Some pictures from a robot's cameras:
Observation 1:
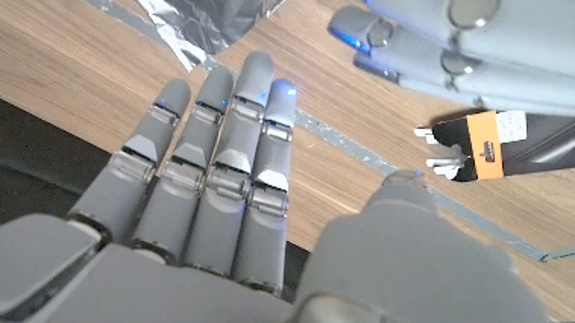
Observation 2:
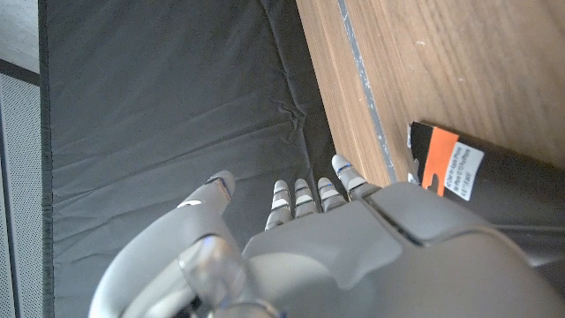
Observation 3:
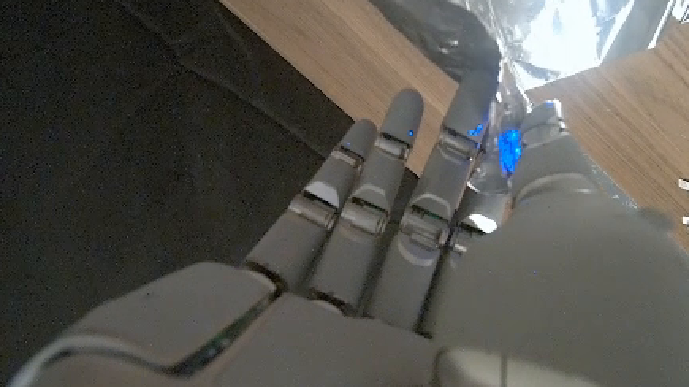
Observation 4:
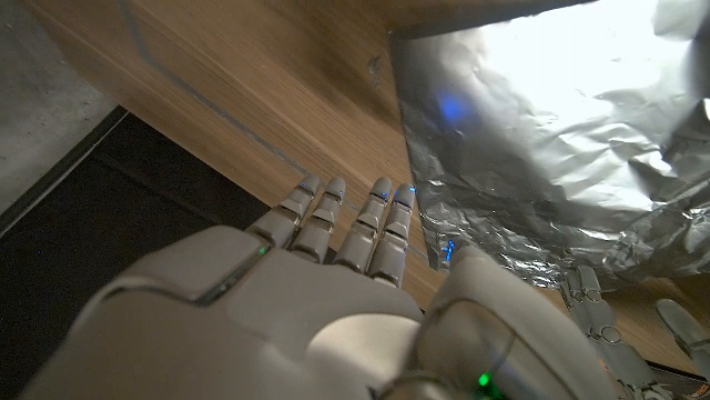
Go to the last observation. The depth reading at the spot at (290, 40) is 8.2 inches.
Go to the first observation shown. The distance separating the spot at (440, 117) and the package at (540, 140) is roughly 3.0 inches.
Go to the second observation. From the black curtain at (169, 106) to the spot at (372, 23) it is 22.5 inches.
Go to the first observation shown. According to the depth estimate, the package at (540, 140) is 12.8 inches from the camera.
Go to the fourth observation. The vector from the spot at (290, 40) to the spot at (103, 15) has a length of 10.9 inches.
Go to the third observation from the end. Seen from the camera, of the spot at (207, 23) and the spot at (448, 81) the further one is the spot at (207, 23).
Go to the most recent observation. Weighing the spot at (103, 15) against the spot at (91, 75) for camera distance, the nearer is the spot at (103, 15).
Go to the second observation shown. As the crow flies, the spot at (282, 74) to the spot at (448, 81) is 19.0 inches.
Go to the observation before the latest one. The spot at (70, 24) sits 22.7 inches from the camera.
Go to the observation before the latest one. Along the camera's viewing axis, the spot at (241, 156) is 21.7 inches out.
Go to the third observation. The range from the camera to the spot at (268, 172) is 21.5 inches.
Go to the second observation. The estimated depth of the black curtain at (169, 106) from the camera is 23.3 inches.
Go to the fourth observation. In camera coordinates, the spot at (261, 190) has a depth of 21.1 inches.
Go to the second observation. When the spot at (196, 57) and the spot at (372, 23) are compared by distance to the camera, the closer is the spot at (372, 23).
